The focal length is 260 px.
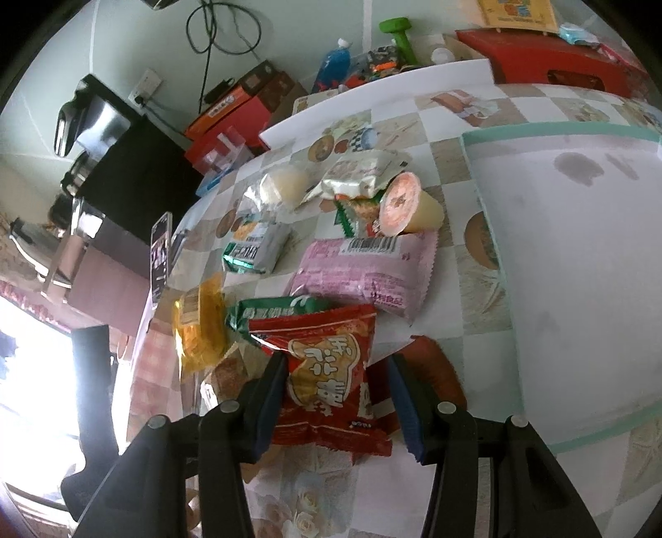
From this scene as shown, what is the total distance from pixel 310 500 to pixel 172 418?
0.202 m

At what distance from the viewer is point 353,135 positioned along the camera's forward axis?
0.276 metres

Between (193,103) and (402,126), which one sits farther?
(193,103)

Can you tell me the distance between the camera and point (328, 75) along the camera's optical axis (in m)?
0.433

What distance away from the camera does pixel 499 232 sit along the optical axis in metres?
0.148

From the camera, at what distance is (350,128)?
283 millimetres

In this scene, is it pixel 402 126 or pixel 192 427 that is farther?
pixel 402 126

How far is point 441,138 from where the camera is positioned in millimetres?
213

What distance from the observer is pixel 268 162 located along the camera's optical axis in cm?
34.8

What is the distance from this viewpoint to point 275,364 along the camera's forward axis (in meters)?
0.103

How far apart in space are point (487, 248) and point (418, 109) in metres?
0.213

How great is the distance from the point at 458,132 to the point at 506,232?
0.139 m

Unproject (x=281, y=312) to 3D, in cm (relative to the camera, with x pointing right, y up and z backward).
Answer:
(-3.5, -1.3, -16.3)

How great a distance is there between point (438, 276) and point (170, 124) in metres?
0.985

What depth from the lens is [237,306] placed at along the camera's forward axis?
0.575ft

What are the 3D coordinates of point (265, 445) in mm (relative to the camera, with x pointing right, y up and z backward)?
(-24, -52, -73)

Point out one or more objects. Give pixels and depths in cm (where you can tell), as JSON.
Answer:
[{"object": "jelly cup", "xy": [408, 205], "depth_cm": 15.2}, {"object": "red packet", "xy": [331, 381], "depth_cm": 11.0}, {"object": "pink packet", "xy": [364, 273], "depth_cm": 15.1}, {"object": "desk", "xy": [414, 137], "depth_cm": 23.0}, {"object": "green packet", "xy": [286, 308], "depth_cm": 16.3}, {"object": "pale mat", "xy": [579, 248]}]
